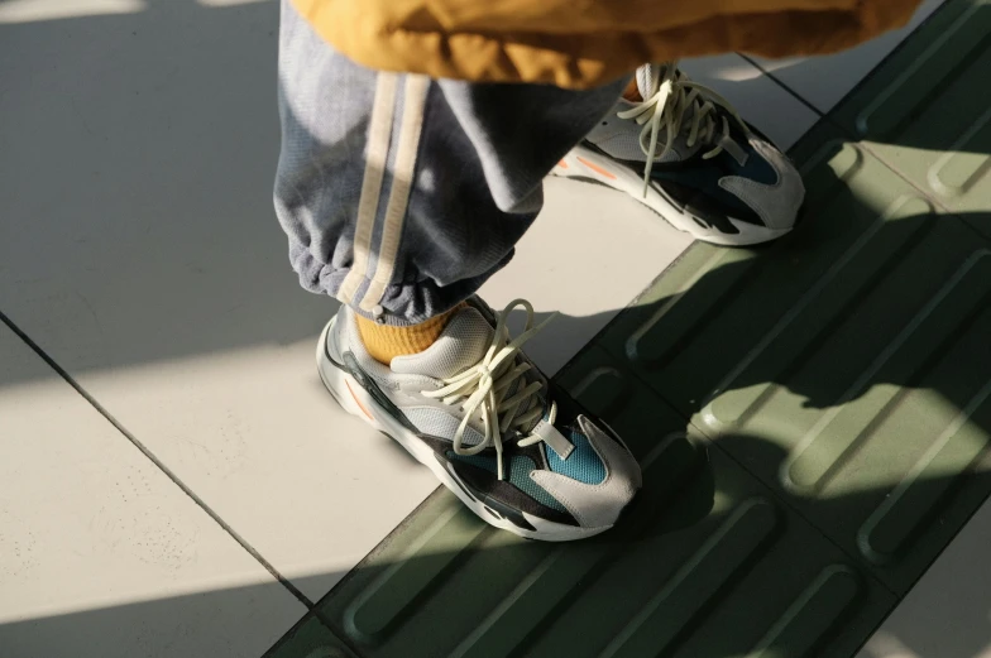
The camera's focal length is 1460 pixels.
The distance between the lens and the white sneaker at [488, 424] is 1113 millimeters.
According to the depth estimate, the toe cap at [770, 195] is 1251 millimeters from the camera.
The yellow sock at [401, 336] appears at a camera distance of 1061 millimeters.
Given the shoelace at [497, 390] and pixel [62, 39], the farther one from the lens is pixel [62, 39].
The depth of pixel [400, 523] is 1175 millimeters.
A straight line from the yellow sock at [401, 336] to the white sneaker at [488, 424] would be 107 millimeters long.
